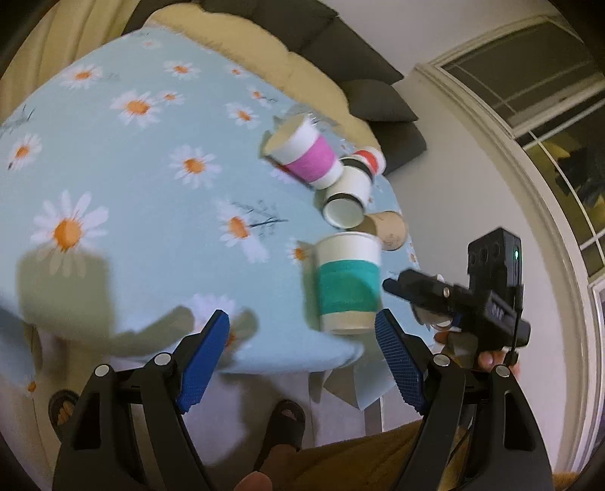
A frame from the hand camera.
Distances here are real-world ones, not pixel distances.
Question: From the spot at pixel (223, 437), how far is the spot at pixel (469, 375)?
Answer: About 612 mm, straight-line.

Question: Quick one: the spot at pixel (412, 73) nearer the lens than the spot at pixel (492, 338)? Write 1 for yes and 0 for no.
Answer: 0

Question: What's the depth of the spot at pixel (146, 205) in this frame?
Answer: About 147 mm.

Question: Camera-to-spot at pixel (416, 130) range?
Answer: Roughly 904 mm from the viewpoint.

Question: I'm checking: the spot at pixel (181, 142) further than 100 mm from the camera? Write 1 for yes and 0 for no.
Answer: 1

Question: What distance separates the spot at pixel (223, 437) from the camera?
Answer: The camera is 425 mm from the spot at pixel (223, 437).

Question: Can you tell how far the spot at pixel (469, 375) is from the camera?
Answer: About 68 mm from the camera.

